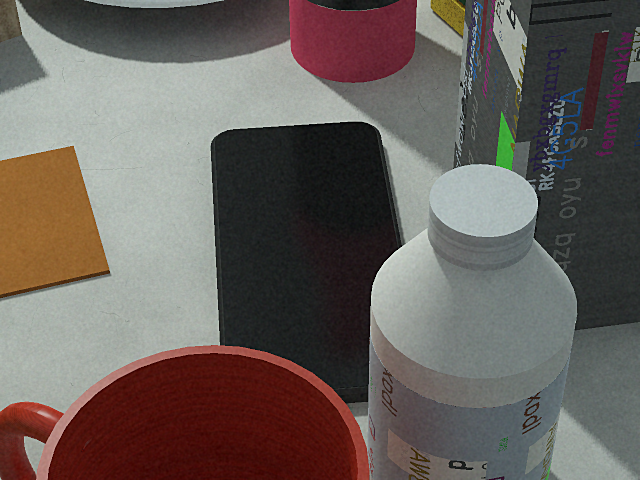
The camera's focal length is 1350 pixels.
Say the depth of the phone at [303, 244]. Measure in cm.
54.0 centimetres
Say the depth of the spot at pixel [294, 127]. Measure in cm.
59.3 centimetres
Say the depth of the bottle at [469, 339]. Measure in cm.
37.9 centimetres
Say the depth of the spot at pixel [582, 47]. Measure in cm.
42.1 centimetres
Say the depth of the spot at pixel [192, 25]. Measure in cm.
66.4 centimetres
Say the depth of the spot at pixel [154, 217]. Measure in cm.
56.5 centimetres
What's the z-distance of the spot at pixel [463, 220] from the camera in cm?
36.9 centimetres
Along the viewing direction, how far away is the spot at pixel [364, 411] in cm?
48.9 centimetres
